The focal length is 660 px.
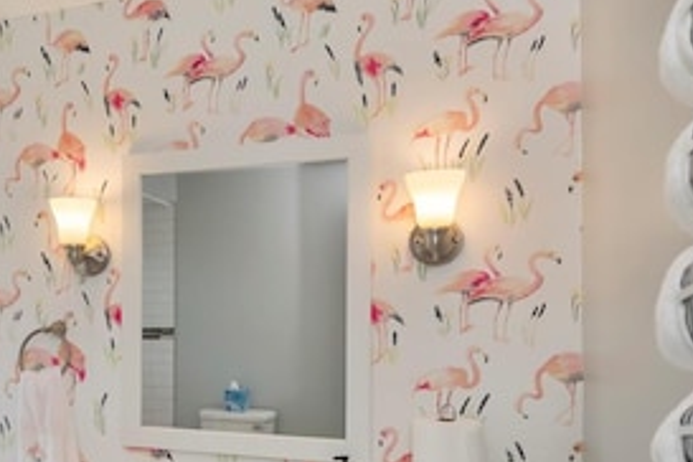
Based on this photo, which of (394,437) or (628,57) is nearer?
(628,57)

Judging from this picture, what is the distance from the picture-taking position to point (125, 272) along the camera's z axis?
200 centimetres

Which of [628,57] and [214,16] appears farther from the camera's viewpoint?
[214,16]

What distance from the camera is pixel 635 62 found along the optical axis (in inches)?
59.9

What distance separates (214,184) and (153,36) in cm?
51

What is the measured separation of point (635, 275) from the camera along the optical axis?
1489 mm

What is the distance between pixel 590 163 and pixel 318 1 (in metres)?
0.85

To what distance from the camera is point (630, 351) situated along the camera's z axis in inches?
59.3

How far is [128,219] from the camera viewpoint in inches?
79.2

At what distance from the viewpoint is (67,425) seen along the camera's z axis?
187 centimetres

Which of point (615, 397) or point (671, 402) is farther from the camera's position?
point (615, 397)

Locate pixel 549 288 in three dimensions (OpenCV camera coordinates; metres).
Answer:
(0.49, 0.16, 1.91)

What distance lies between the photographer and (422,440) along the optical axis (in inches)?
67.6

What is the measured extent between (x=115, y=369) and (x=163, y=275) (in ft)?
1.11

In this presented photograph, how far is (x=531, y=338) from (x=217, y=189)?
0.95m

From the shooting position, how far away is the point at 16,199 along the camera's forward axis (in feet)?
6.77

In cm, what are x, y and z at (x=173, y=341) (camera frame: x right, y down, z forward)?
(-53, 34, 196)

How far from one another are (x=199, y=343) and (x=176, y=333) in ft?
0.26

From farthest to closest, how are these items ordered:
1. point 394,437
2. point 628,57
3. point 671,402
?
point 394,437 → point 628,57 → point 671,402

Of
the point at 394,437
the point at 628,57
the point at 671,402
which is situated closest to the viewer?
the point at 671,402

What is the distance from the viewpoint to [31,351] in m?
2.00

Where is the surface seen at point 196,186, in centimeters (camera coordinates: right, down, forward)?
(-46, -13, 201)

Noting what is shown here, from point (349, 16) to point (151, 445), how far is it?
4.54ft
